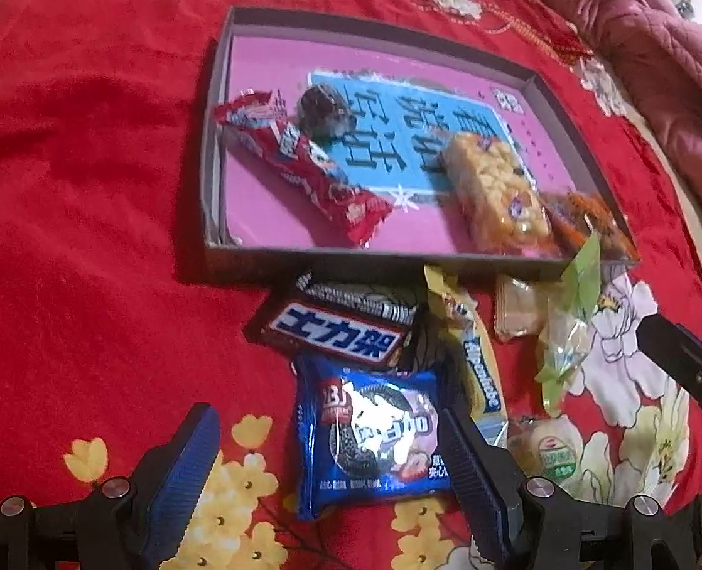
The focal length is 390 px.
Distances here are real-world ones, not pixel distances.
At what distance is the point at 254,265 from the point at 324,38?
228 millimetres

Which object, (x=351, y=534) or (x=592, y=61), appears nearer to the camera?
(x=351, y=534)

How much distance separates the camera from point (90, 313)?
0.135m

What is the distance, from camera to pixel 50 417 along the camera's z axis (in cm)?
11.5

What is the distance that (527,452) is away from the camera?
6.55 inches

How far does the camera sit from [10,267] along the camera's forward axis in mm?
129

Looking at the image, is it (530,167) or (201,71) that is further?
(530,167)

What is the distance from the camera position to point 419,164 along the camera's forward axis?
9.51 inches

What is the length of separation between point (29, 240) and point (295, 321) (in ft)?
0.446

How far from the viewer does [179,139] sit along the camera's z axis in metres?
0.197

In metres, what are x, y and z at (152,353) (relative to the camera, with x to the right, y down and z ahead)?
(-0.081, 0.027, 0.142)

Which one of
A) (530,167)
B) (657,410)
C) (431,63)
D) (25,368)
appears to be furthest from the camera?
(431,63)

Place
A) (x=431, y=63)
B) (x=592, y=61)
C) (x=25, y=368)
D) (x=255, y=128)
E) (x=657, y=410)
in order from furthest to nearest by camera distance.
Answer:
1. (x=592, y=61)
2. (x=431, y=63)
3. (x=657, y=410)
4. (x=255, y=128)
5. (x=25, y=368)

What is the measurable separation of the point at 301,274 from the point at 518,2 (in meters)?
0.569

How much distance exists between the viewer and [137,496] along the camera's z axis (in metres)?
0.064

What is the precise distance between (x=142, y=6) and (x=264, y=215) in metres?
0.257

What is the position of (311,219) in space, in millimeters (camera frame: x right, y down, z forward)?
(-20, -34, 200)

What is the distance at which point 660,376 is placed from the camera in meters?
0.230

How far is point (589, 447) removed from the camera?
0.192 metres

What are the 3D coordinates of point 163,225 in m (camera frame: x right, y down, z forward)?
(-0.092, -0.031, 0.175)

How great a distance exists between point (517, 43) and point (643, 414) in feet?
1.441

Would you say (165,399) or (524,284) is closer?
(165,399)

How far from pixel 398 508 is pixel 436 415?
0.045 m
